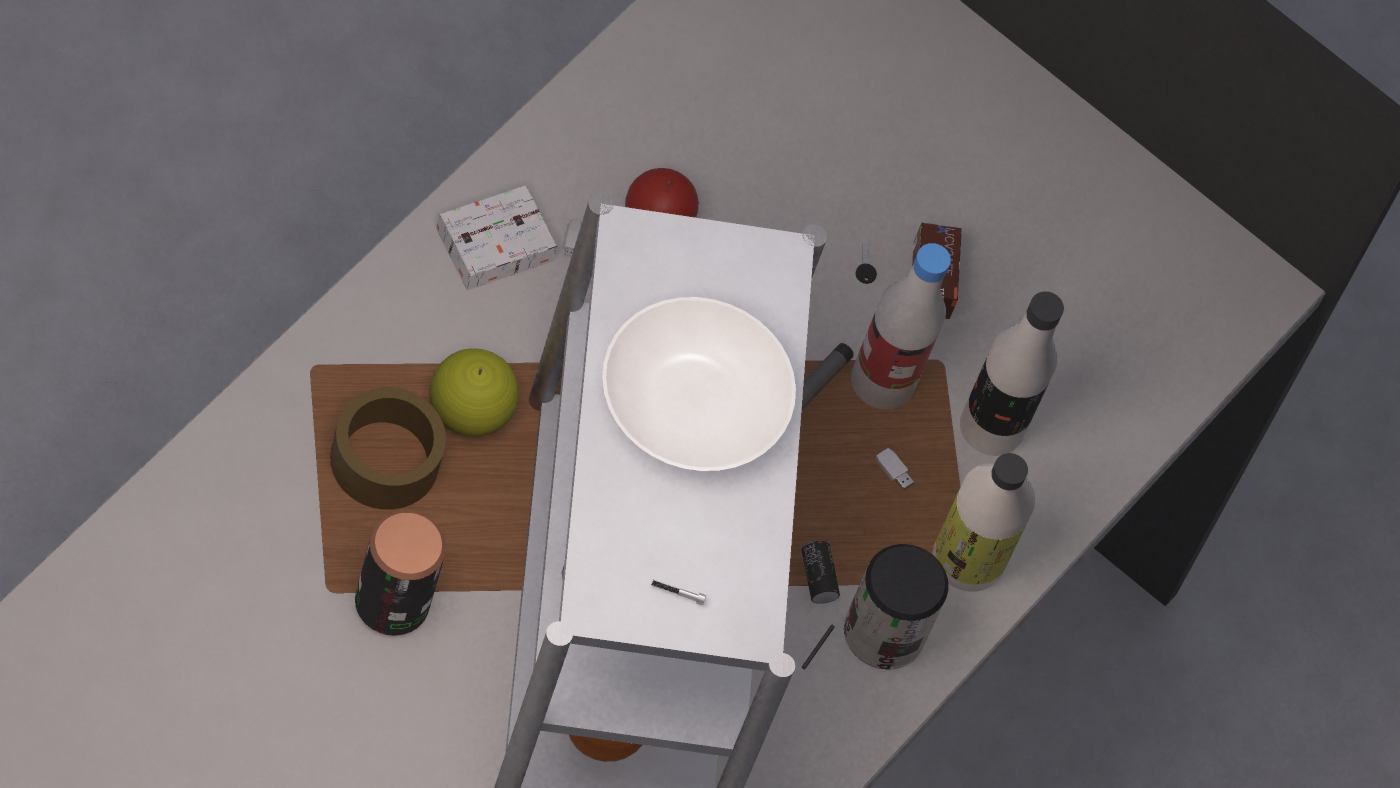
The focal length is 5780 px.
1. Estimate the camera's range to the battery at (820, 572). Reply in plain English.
Maybe 5.13 m.
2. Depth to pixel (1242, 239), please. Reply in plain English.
Depth: 5.39 m.
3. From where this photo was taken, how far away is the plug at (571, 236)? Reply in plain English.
The plug at (571, 236) sits about 5.26 m away.
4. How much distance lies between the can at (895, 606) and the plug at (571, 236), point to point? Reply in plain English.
Roughly 0.50 m.
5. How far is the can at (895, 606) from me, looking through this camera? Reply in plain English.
Roughly 5.03 m.
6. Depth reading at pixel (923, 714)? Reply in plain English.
Looks like 5.11 m.
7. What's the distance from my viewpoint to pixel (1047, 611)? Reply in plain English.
Looks like 5.94 m.
